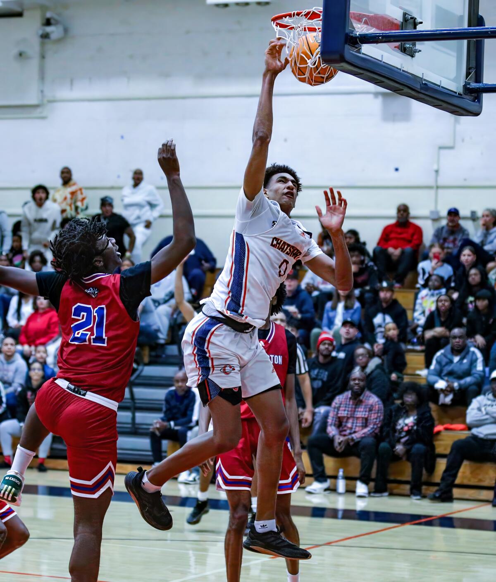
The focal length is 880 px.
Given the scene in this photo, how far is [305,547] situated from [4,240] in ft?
38.3

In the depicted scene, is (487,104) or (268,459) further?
(487,104)

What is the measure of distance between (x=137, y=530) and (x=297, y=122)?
10.3 metres

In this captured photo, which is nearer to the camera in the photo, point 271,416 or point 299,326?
point 271,416

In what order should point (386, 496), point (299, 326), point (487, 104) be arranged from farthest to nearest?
point (487, 104) > point (299, 326) > point (386, 496)

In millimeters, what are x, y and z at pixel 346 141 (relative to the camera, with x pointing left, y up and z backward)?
(-1863, 2828, -16719)

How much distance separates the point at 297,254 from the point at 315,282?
383 inches

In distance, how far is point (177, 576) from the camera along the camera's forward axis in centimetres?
650

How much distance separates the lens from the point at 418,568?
22.7 ft

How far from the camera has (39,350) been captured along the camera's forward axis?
13.3 metres

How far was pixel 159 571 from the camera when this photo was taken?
6688 mm

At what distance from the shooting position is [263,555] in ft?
25.4

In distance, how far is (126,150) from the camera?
59.4 ft

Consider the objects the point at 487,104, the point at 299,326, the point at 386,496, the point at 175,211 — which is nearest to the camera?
the point at 175,211

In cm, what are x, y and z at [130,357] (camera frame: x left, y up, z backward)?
(62, -35, -466)

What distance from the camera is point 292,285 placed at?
13.4 metres

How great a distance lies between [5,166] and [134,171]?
3.68m

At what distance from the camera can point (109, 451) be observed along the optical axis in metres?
4.55

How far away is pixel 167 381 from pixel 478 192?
659 centimetres

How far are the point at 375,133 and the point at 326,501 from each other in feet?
27.0

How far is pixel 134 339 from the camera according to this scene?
4.65m

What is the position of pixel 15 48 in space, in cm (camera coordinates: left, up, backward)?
(497, 516, -1886)

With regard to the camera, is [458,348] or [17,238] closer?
[458,348]
